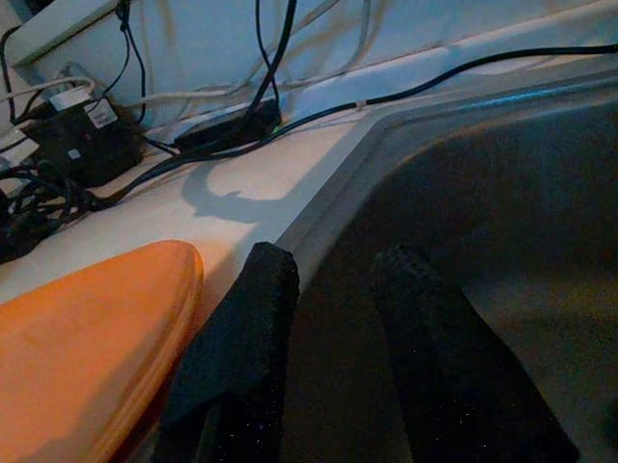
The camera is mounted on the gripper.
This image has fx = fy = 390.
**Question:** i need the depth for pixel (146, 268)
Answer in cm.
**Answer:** 22.1

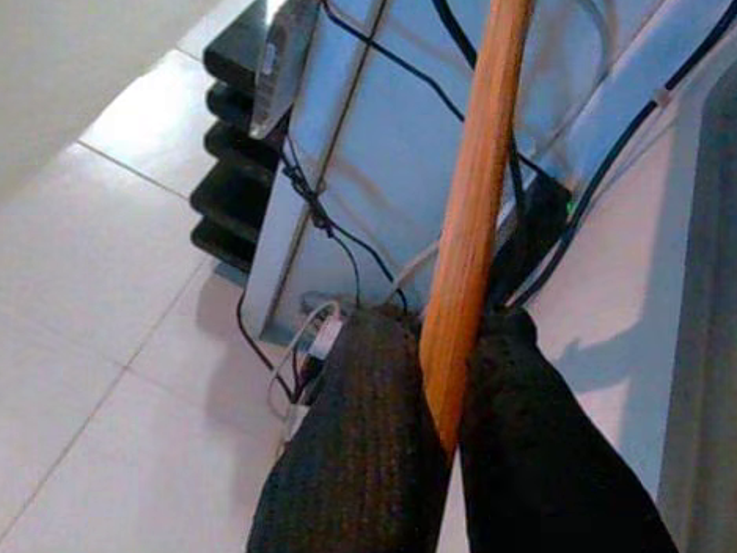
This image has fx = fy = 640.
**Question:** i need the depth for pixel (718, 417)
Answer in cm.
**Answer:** 20.5

